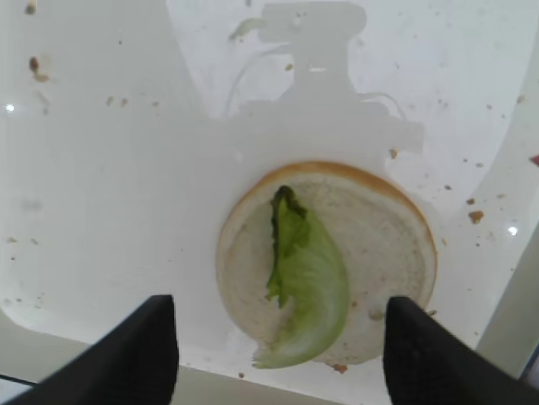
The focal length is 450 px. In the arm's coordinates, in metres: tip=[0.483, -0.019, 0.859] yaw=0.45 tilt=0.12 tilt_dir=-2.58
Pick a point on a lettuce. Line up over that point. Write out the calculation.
Lettuce: pixel (308, 287)
Going straight down, the gripper lands at: (299, 226)
Error right in the picture ≈ 0.004 m
Error up in the picture ≈ -0.028 m
Picture right, in the arm's axes = (cos(yaw), sin(yaw)) = (cos(0.45), sin(0.45)) = (0.900, 0.435)
Picture up, in the arm's axes = (-sin(yaw), cos(yaw)) = (-0.435, 0.900)
Move = error right · picture right + error up · picture up = 0.004 · (0.900, 0.435) + (-0.028) · (-0.435, 0.900) = (0.016, -0.023) m
Target = tip + move = (0.483, -0.019) + (0.016, -0.023) = (0.499, -0.042) m
Length of the move = √(0.016² + (-0.023)²) = 0.028 m
Lined up before moving (within 0.02 m)? 0.028 ≥ 0.02, so no
